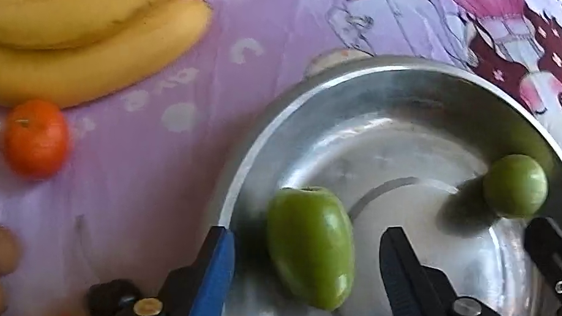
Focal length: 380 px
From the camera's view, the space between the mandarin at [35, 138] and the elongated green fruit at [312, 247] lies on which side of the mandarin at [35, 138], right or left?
right
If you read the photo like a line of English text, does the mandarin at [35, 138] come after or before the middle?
before
